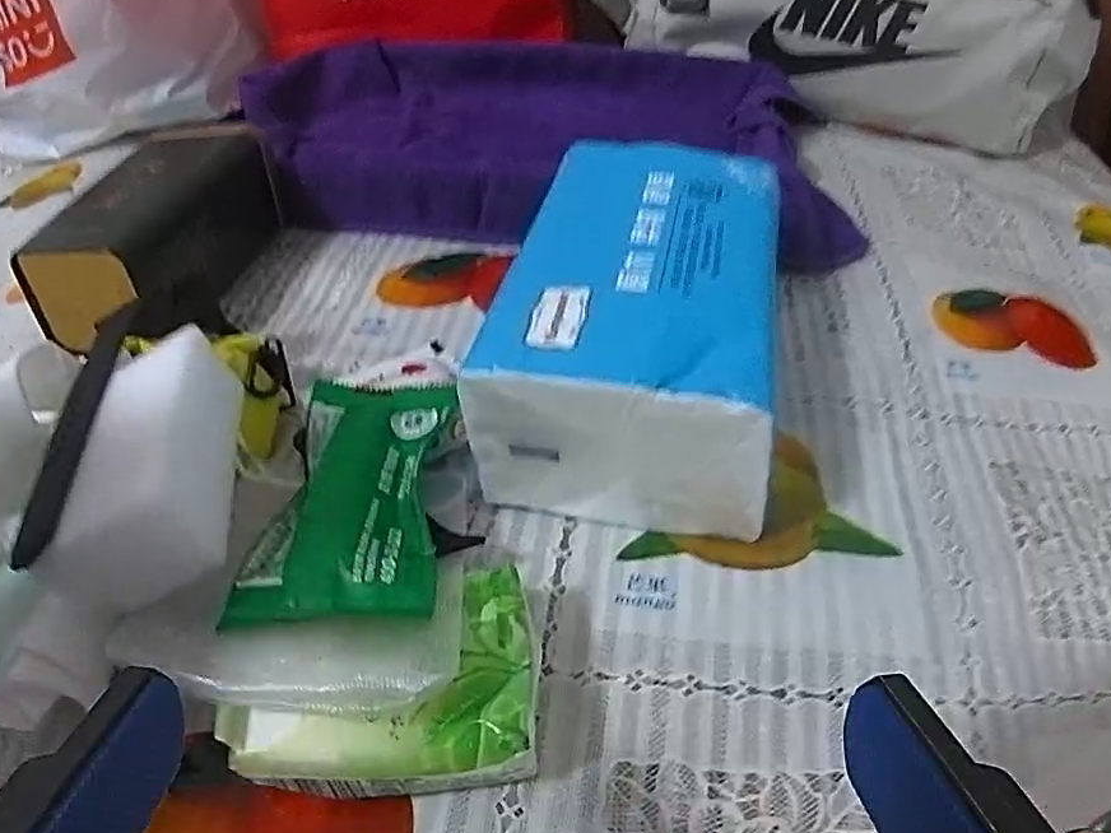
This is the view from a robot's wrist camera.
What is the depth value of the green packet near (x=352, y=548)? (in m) 0.201 metres.
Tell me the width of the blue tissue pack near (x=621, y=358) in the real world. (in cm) 8.4 centimetres or so.
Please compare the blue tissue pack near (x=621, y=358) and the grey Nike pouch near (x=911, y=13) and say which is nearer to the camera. The blue tissue pack is closer.
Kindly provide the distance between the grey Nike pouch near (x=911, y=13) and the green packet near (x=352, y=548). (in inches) Estimated: 18.2 inches.
